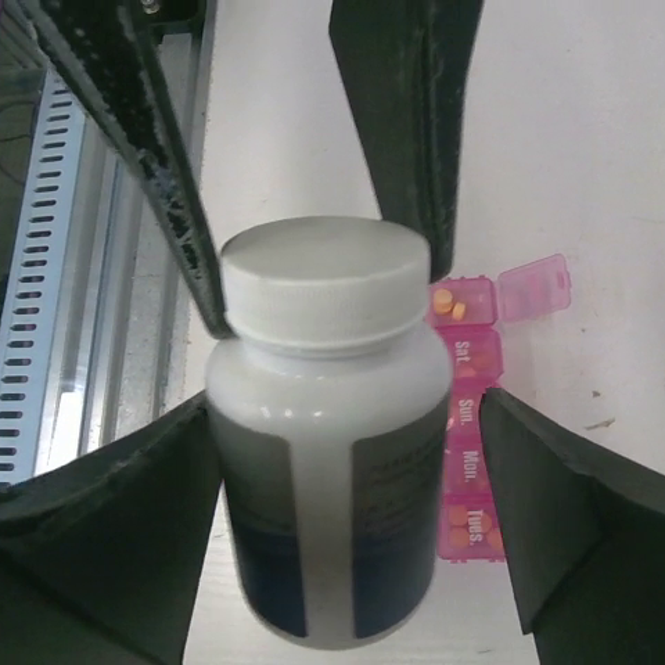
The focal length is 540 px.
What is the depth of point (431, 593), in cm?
27.1
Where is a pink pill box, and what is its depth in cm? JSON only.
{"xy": [535, 290], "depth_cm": 27.2}
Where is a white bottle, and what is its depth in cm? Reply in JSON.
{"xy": [329, 387], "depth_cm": 9.2}
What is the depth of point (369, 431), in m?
0.09
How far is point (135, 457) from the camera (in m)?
0.09
